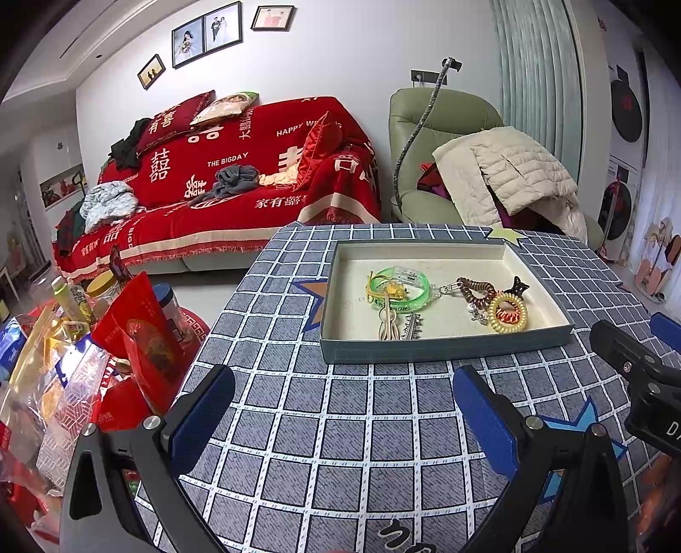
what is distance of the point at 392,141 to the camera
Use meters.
That's 1.159 meters.

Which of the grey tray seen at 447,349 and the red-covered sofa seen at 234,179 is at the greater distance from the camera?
The red-covered sofa sits farther back.

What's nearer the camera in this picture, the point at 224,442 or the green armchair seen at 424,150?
It's the point at 224,442.

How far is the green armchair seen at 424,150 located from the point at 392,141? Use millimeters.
Just about 169 millimeters.

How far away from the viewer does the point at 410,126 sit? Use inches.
43.0 inches from the camera.

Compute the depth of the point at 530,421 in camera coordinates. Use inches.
The camera is 2.4 inches from the point at 530,421.

